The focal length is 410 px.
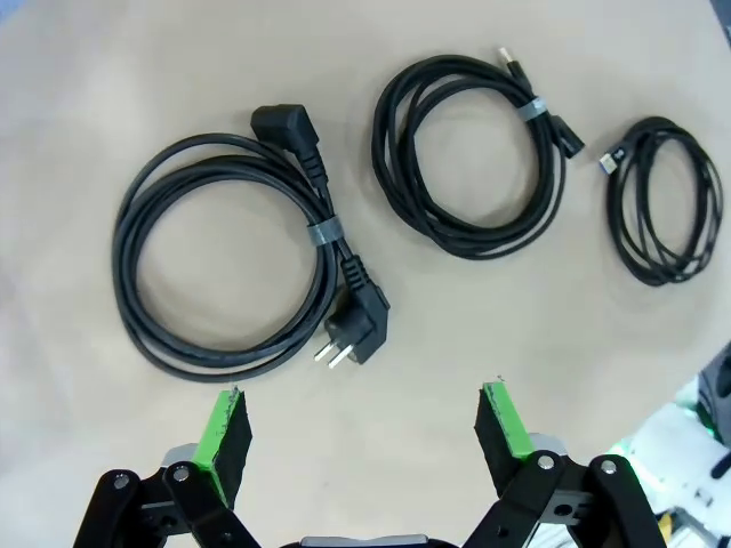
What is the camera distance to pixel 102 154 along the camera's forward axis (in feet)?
0.73

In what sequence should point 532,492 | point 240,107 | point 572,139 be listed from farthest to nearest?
point 572,139 → point 240,107 → point 532,492

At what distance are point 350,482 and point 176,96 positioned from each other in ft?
0.99

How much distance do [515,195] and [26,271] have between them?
1.168 ft

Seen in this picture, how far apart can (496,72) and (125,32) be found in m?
0.26

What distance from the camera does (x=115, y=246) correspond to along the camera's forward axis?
0.746 ft

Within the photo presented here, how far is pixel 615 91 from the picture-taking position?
28.0 centimetres

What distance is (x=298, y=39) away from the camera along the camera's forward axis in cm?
23.4

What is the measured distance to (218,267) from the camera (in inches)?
9.88

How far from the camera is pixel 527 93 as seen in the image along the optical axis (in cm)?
25.0

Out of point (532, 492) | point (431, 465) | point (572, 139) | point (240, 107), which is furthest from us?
point (431, 465)

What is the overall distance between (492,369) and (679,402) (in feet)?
1.63

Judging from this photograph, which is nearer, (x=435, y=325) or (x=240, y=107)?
(x=240, y=107)

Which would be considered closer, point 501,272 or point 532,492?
point 532,492

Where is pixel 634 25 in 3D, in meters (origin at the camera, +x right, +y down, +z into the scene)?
(0.252, -0.239, 0.274)

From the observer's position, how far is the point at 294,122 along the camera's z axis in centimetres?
20.9

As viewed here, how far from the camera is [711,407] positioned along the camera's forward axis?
1.694 feet

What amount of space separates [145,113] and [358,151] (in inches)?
5.58

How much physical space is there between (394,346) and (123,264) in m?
0.19

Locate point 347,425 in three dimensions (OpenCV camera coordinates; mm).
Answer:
(-13, 104, 285)

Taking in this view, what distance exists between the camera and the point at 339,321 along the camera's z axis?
249mm

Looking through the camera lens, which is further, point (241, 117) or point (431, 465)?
point (431, 465)

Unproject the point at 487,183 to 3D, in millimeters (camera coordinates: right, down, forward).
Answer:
(84, -67, 272)
